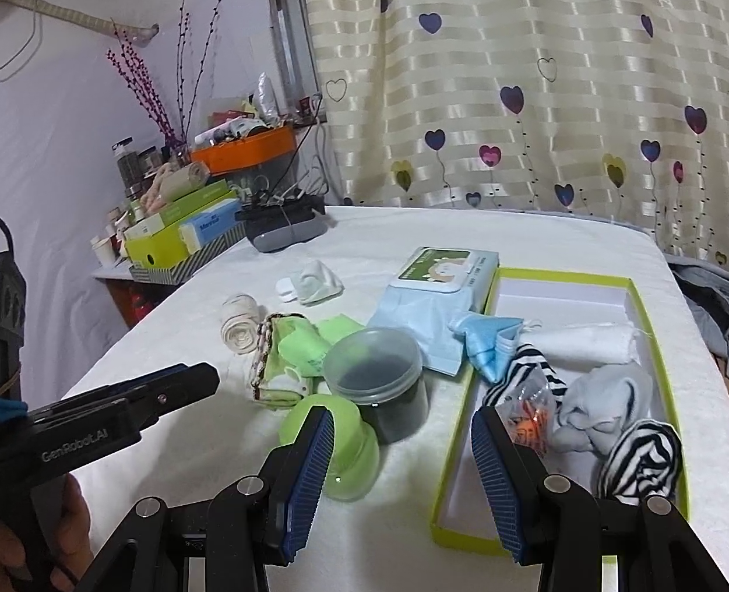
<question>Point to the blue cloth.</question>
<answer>(x=486, y=340)</answer>
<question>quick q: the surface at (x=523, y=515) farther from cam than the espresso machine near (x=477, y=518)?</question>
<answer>This photo doesn't show any espresso machine.</answer>
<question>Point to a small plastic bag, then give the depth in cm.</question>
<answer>(x=527, y=416), 17.9 centimetres</answer>
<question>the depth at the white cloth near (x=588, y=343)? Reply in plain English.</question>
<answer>21.9 centimetres or so.</answer>
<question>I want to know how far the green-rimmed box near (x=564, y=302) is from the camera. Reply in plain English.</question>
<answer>The green-rimmed box near (x=564, y=302) sits about 33.7 centimetres away.</answer>
